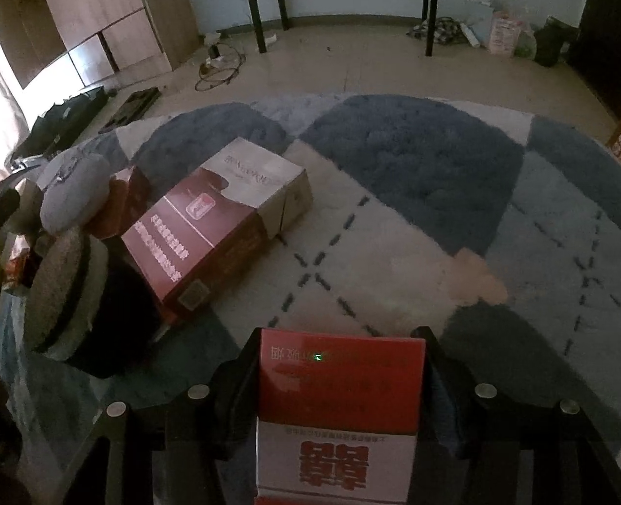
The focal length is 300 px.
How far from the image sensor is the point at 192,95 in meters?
1.196

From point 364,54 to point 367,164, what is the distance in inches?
54.36

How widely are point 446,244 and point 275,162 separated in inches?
3.66

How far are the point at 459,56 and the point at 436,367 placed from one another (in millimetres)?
1631

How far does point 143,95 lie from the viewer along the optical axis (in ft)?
3.991

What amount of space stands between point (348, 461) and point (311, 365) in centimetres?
3.5

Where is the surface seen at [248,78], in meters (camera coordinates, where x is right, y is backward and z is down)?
(-0.304, -1.200, -0.800)

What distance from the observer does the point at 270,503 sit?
7.7cm

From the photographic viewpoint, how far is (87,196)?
143 mm

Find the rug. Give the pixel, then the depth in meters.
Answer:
(556, 234), 0.123 meters

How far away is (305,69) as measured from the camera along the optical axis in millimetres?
1174

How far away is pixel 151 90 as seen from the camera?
1227mm

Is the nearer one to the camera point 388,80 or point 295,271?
point 295,271

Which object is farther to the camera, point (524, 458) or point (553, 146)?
point (553, 146)

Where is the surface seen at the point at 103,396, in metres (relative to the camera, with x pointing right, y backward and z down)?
(-0.128, -0.134, 0.085)

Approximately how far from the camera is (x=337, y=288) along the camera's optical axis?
13.7 cm

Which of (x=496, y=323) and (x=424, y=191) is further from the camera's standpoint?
(x=424, y=191)

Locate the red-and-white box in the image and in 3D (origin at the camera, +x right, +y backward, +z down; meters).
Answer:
[337,440], at (0.007, -0.081, 0.059)

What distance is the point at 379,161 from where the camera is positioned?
16.5 cm
